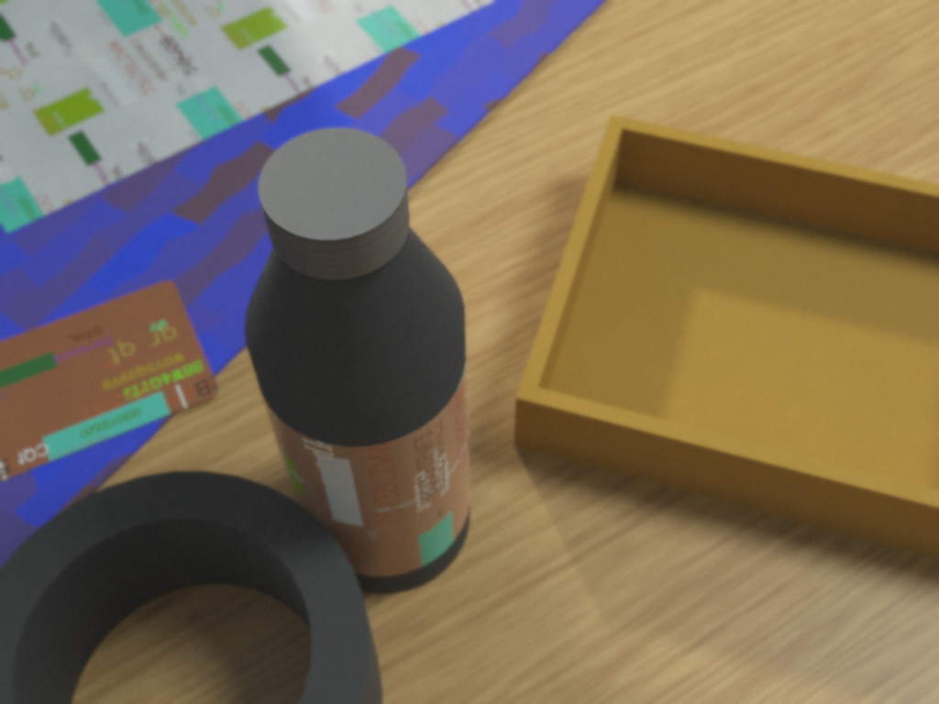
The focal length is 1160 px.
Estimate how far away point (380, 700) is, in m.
0.33
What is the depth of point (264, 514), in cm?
31.7
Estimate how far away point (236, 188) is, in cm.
44.1
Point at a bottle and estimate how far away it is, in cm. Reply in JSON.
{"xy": [362, 358], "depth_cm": 25.3}
